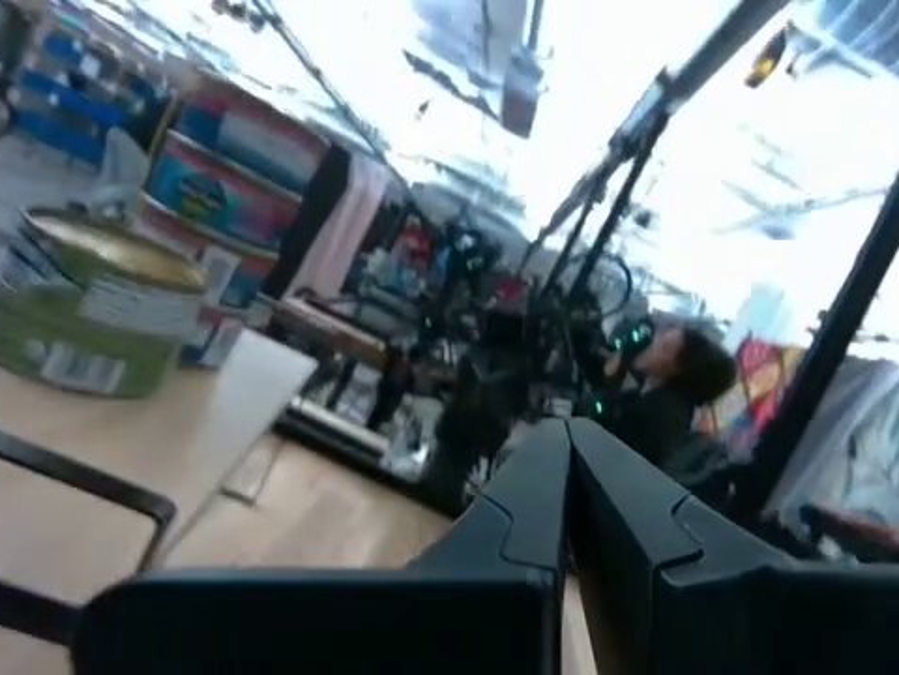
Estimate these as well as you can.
**Give me the depth of the blue-and-red labelled tin @ (201, 186). Tell me briefly.**
35.3 cm from the camera.

**How wide must the gripper open to fit around the blue-and-red labelled tin @ (201, 186)? Tell me briefly.**
Roughly 4.0 cm.

